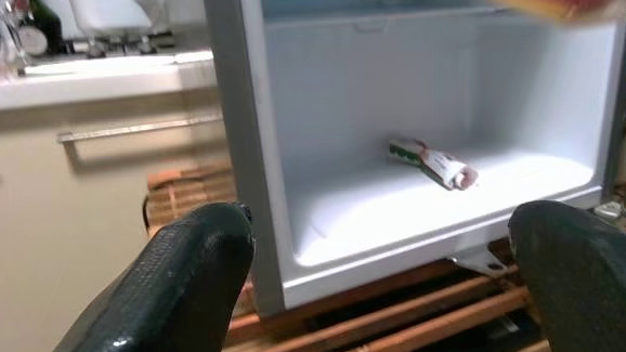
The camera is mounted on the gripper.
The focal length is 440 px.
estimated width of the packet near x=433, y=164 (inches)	1.2
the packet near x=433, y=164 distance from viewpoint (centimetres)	50.7
